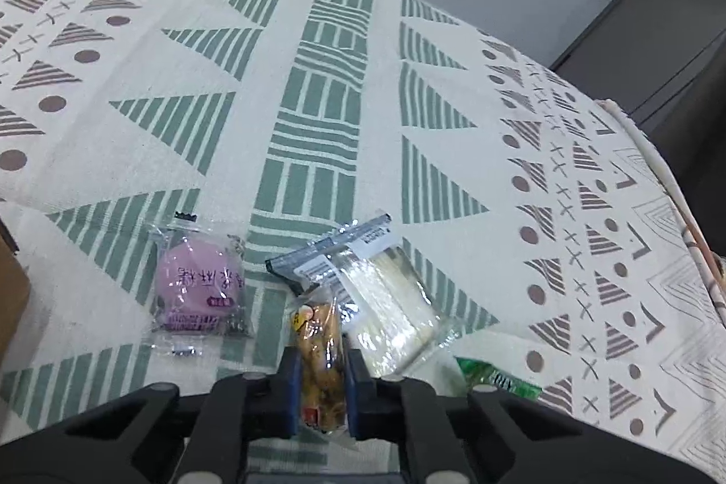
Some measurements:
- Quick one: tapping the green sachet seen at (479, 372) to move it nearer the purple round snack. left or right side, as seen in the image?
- right
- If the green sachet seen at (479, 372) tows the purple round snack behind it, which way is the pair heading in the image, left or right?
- right
